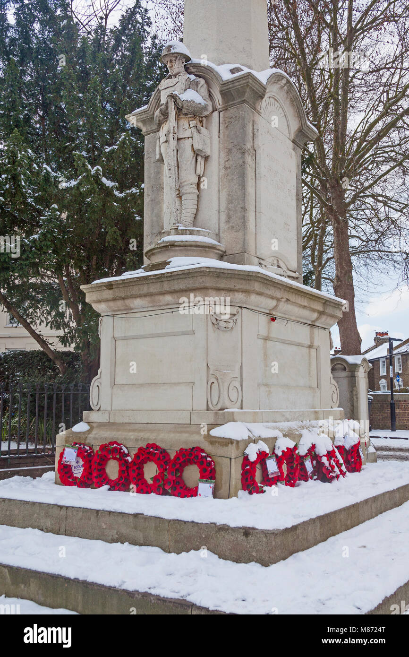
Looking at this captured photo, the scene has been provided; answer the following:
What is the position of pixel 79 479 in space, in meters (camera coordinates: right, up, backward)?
(-1.32, -1.59, -5.92)

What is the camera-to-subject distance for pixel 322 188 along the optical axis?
18750mm

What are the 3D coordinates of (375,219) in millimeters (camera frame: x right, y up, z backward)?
(6121, 3920, -20109)

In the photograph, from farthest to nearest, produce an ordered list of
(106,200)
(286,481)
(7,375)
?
(7,375), (106,200), (286,481)

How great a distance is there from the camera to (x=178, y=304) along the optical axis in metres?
5.85

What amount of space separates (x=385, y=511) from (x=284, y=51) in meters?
16.0

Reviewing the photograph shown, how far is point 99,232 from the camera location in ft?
42.3

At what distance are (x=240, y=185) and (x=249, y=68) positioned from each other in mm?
1812

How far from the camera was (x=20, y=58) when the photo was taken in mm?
14227

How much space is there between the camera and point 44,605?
423 centimetres

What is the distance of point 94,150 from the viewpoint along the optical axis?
13.6 metres

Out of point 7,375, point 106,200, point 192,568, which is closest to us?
point 192,568

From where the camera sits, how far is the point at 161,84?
6.77 metres

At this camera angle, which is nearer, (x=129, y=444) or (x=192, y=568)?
(x=192, y=568)

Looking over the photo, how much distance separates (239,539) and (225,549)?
6.0 inches

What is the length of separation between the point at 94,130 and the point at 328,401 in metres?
9.11

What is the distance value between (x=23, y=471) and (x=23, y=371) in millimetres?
6738

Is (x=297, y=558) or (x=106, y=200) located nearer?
(x=297, y=558)

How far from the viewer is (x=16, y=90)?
1361 centimetres

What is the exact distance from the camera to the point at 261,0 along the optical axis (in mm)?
7691

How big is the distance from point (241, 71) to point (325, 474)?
15.6 ft

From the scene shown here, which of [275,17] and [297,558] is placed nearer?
[297,558]

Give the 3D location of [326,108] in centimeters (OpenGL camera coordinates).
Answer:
(380, 686, -1745)
